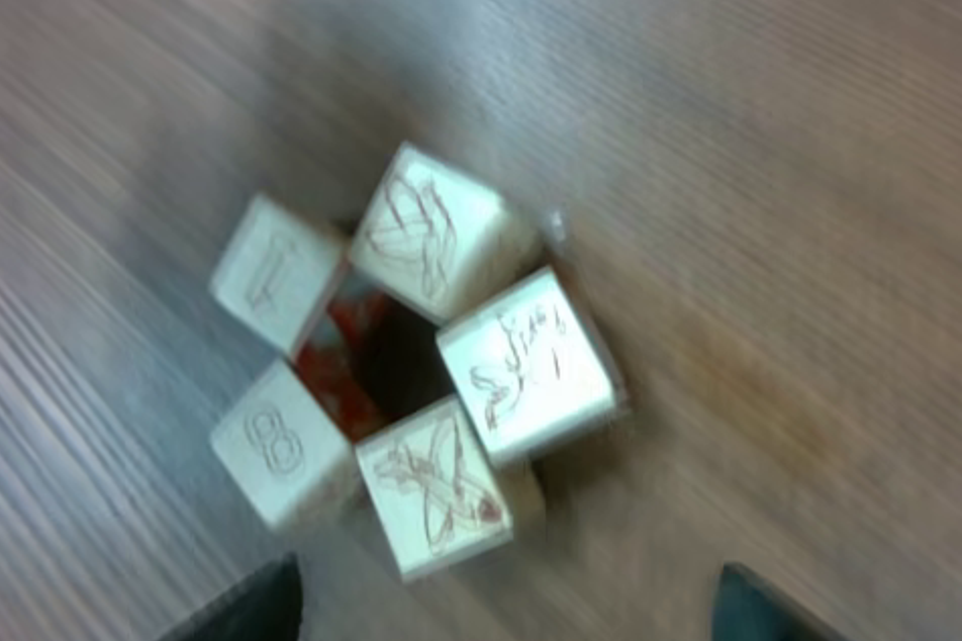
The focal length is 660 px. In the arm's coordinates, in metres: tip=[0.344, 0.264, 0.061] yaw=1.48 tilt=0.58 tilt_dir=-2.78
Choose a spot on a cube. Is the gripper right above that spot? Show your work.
Cube: pixel (453, 506)
Spot straight below the gripper: (585, 517)
Error right in the image ≈ -0.024 m
Error up in the image ≈ 0.006 m
Image right, in the arm's axes = (cos(yaw), sin(yaw)) = (cos(1.48), sin(1.48)) = (0.091, 0.996)
Image up, in the arm's axes = (-sin(yaw), cos(yaw)) = (-0.996, 0.091)
Move = error right · image right + error up · image up = -0.024 · (0.091, 0.996) + 0.006 · (-0.996, 0.091) = (-0.008, -0.023) m
Goal = tip + move = (0.344, 0.264) + (-0.008, -0.023) = (0.336, 0.241) m
Distance to move = √((-0.008)² + (-0.023)²) = 0.024 m
Lined up (within 0.02 m)? 0.024 ≥ 0.02, so no
